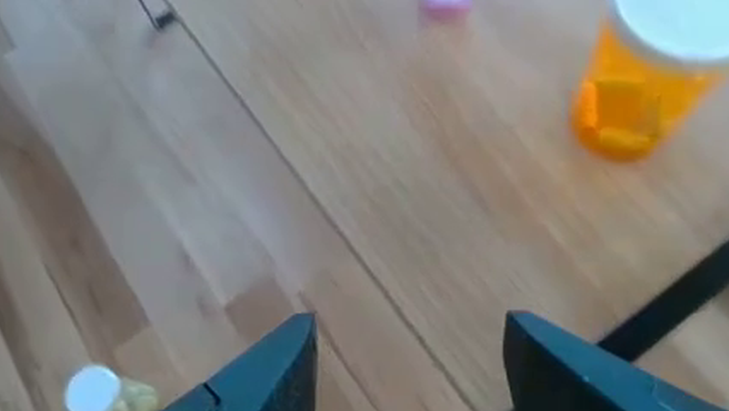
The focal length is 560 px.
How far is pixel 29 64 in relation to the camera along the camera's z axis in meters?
0.458

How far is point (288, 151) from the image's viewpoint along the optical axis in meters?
0.232

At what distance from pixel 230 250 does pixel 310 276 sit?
0.059 m

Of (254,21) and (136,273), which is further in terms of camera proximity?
(136,273)

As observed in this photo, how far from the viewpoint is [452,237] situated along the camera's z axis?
0.210 metres

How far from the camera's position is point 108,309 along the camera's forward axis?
0.364m

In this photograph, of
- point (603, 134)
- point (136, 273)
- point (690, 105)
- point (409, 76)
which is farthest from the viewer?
point (136, 273)

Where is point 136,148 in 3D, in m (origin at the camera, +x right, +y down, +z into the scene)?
(-0.170, -0.042, 0.416)

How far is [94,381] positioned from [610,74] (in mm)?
279

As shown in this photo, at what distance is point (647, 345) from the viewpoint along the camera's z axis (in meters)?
0.157

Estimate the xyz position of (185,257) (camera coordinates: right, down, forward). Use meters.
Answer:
(-0.121, 0.036, 0.375)

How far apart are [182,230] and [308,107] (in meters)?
0.186

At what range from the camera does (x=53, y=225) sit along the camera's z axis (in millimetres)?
394

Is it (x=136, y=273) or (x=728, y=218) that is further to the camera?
(x=136, y=273)

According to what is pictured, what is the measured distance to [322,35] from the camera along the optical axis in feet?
0.842

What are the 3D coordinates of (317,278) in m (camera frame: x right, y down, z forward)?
(-0.031, 0.048, 0.361)

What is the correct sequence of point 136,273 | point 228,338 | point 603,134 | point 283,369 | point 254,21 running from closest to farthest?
point 283,369
point 603,134
point 254,21
point 228,338
point 136,273

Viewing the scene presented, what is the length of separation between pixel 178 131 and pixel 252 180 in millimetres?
75

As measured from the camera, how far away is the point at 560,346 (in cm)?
8.5

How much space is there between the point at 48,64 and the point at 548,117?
411 mm

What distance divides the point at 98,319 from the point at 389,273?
0.810 feet

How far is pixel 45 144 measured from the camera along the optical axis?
0.424 metres

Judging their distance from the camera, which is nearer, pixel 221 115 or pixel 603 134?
pixel 603 134
